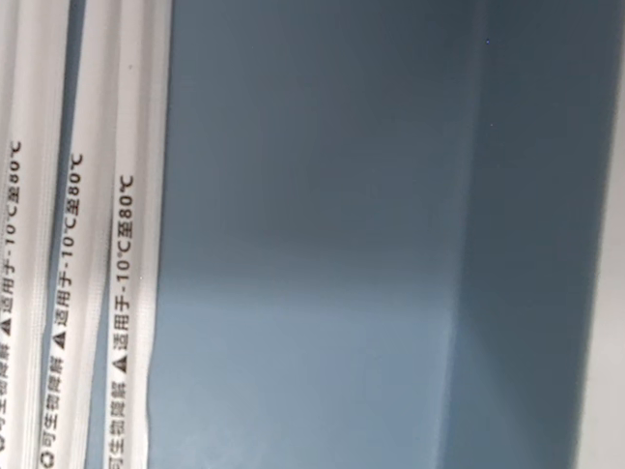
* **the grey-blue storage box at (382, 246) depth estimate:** 171 millimeters.
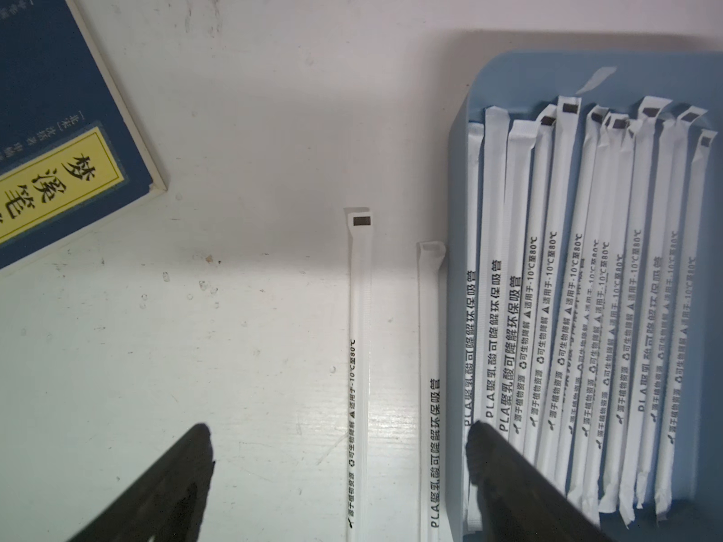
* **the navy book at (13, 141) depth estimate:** 155 millimeters.
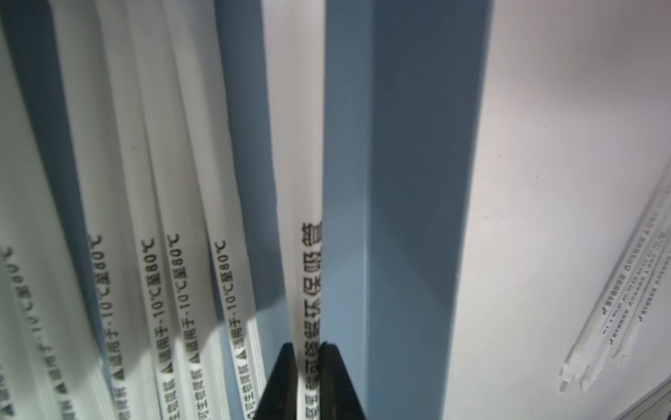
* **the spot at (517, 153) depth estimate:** 147 millimeters.
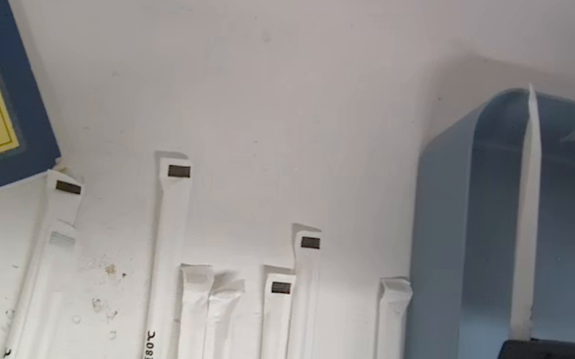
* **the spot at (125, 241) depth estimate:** 200 millimeters.
